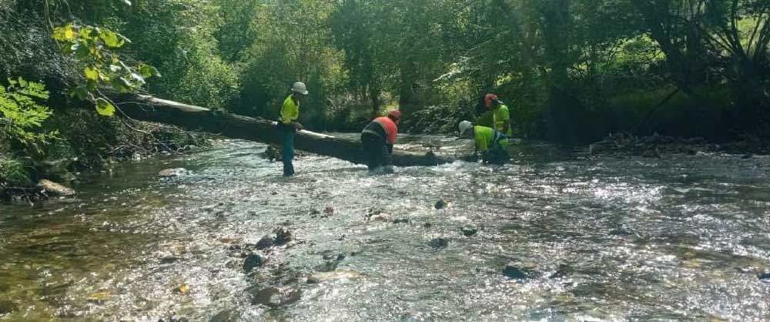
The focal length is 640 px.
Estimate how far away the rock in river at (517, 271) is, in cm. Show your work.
Edge pixels: (502, 270), (536, 275)
Actual span: about 40.4 cm
Apparent span = sqrt((536 - 502)^2 + (275 - 270)^2) = 34 px
Depth = focal length * actual span / apparent span = 640 * 40.4 / 34 = 760.5 cm
